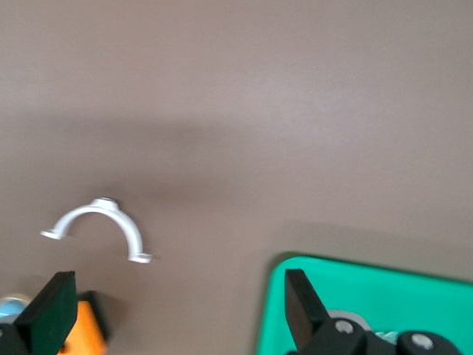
Forward distance along the tool axis, fingertips to the green tray seen at (394, 312)? Round it.
That'd be 29 centimetres.
Does the green tray seen at (394, 312) lie left or right of the jaws?
Right!
